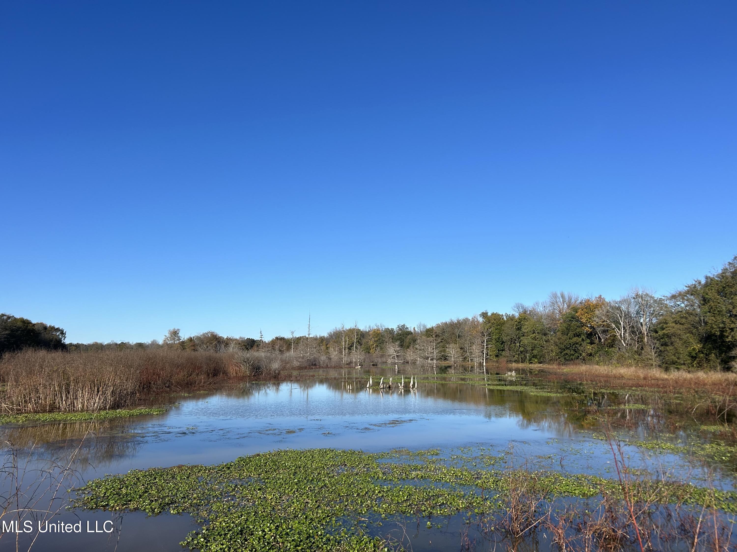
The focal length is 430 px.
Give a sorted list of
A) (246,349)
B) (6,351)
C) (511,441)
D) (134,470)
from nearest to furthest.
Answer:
(134,470) → (511,441) → (6,351) → (246,349)

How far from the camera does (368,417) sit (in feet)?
74.3

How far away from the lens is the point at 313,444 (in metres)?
15.6

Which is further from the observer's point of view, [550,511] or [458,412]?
[458,412]

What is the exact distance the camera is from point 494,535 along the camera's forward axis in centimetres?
781

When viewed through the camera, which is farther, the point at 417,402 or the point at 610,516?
the point at 417,402

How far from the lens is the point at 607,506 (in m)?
7.39

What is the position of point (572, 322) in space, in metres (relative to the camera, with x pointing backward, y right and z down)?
(-57.38, 27.30, 6.21)

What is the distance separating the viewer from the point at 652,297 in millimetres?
49688

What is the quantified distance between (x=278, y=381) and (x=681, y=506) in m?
40.0

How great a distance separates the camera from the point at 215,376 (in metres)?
44.1

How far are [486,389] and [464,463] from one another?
24.3 meters

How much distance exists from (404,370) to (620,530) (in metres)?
57.0

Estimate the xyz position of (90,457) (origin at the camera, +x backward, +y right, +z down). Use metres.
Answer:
(-12.80, -8.32, 5.44)

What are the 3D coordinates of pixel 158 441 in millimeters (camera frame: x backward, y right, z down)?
(-15383, -7541, 5968)

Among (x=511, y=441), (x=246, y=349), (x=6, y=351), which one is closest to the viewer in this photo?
(x=511, y=441)

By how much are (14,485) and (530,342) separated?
205ft

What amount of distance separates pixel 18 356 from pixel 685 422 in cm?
3614

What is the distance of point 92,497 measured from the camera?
9.15 metres

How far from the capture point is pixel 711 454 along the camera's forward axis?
43.4 ft

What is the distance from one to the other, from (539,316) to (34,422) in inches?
2845

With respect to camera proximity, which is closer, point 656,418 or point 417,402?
point 656,418

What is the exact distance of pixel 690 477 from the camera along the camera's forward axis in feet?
36.3
